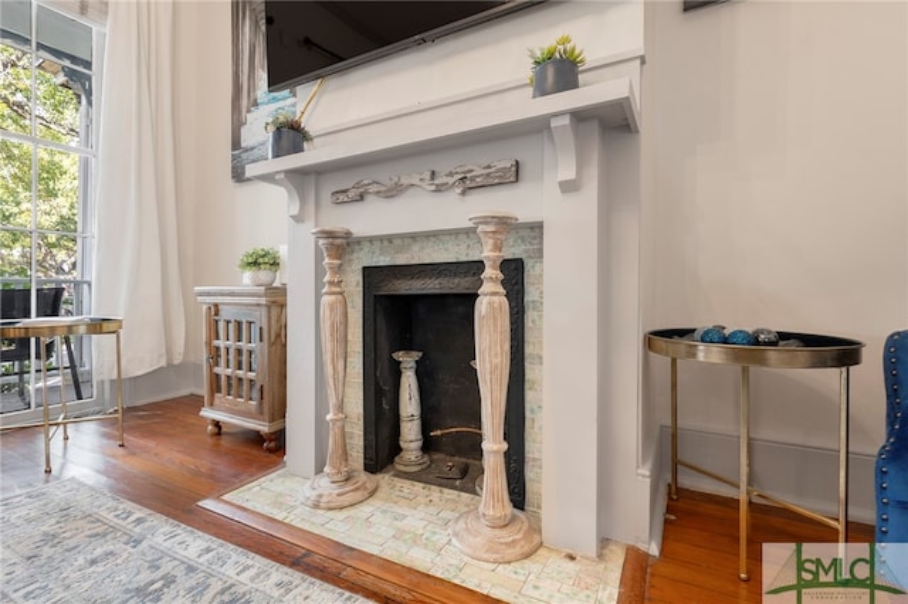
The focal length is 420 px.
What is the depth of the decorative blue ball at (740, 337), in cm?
122.6
